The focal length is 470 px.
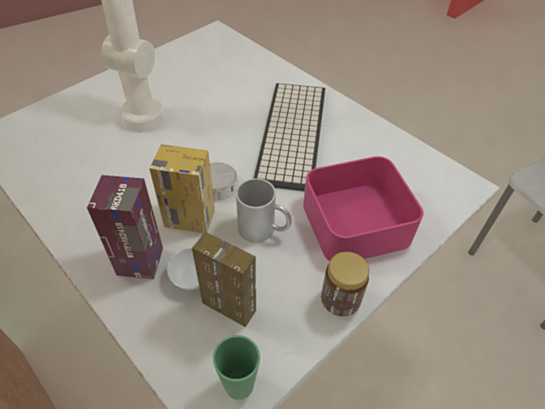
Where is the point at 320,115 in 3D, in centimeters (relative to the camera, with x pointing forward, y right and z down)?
(114.8, 11.7, -21.6)

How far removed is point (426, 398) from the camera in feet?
5.398

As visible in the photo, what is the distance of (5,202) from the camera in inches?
85.37

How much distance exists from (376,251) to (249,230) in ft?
0.796

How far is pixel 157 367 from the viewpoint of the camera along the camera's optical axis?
2.475ft

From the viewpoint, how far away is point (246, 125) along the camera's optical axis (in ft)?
3.746

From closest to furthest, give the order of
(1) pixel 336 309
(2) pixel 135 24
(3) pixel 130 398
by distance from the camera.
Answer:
(1) pixel 336 309 → (2) pixel 135 24 → (3) pixel 130 398

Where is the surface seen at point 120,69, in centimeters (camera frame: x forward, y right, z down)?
(100.3, -32.9, -29.2)

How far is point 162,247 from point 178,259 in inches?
2.13

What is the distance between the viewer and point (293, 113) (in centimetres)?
114.9

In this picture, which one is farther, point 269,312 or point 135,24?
point 135,24

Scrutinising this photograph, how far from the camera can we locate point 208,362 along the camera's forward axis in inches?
30.01

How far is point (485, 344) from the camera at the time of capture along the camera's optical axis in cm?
178.0

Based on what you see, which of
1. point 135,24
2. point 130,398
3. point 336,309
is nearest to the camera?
point 336,309

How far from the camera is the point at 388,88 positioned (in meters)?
2.791

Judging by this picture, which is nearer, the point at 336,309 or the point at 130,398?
the point at 336,309

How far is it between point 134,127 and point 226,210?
335 millimetres

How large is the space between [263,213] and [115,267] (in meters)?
0.285

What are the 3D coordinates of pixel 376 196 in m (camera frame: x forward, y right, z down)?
(0.997, 0.218, -0.016)

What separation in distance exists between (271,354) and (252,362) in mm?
74

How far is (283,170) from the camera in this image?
102.3cm

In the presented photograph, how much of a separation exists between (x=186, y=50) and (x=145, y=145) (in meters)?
0.404
